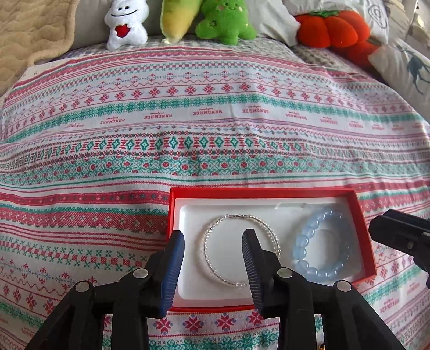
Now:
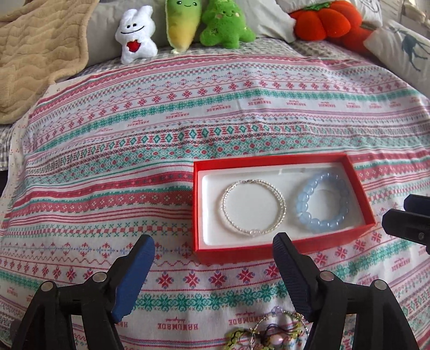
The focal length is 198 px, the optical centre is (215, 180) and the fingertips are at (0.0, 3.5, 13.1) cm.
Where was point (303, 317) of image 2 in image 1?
out of view
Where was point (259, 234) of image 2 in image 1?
[246, 286]
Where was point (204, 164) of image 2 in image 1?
[185, 191]
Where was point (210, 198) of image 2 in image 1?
[188, 235]
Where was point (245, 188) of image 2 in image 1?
[232, 225]
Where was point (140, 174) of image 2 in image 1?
[107, 188]
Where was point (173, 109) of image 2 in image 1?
[154, 108]
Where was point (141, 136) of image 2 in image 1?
[112, 139]
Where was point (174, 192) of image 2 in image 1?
[145, 216]
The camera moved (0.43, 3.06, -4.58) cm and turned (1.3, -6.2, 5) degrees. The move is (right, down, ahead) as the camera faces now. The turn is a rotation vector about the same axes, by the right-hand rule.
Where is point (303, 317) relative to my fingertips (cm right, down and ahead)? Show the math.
Same point in image 1: out of view, so can't triangulate
Depth ≈ 15.0 cm
Right of the camera ≈ 9.0 cm
Down from the camera ≈ 13.8 cm
Offset = (right, down, depth) - fingertips = (9.0, 13.8, 15.0) - (0.0, 3.5, 13.1) = (9.0, 10.3, 1.9) cm
Between the fingers? no
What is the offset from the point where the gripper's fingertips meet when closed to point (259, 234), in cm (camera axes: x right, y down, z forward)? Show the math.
Same point in image 1: (246, 286)
Lens distortion: too large to triangulate
Depth ≈ 17.3 cm
Right of the camera ≈ 4.0 cm
Down from the camera ≈ 4.9 cm
Offset = (right, down, depth) - fingertips = (4.0, 4.9, 17.3) - (0.0, 3.5, 13.1) = (4.0, 1.4, 4.2) cm
Between the fingers? no
